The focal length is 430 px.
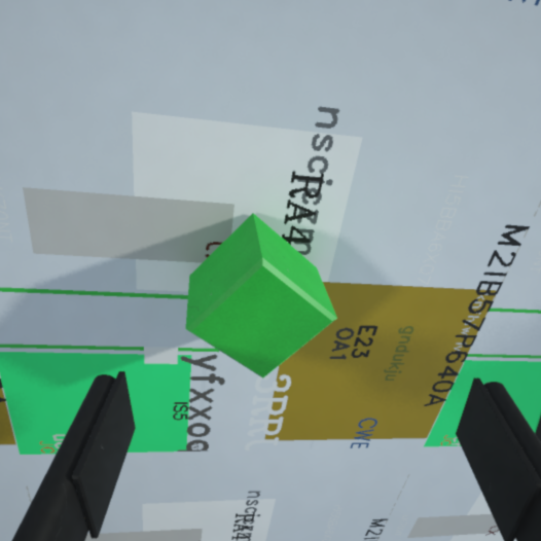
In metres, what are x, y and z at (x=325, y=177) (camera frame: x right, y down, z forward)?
(0.021, -0.035, 0.160)

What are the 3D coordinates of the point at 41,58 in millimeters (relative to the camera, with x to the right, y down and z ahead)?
(-69, -64, 130)

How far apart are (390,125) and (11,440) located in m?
0.226

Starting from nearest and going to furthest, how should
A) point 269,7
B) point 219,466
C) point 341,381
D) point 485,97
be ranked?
point 269,7, point 485,97, point 341,381, point 219,466

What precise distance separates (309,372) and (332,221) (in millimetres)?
82

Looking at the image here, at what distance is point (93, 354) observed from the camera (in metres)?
0.191

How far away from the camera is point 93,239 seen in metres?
0.162

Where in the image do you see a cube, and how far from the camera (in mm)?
(257, 298), 140 mm

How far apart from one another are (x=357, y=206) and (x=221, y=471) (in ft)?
0.563

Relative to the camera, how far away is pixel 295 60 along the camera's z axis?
5.44 inches

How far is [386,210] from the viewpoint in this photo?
0.171m

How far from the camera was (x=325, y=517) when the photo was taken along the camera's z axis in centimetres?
28.6

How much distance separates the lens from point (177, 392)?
0.209 metres

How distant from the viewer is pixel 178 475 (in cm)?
24.3

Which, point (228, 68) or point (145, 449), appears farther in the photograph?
point (145, 449)

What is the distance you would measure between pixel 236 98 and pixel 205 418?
0.156 metres

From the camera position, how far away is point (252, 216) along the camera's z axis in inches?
6.33

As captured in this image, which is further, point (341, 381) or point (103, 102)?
point (341, 381)
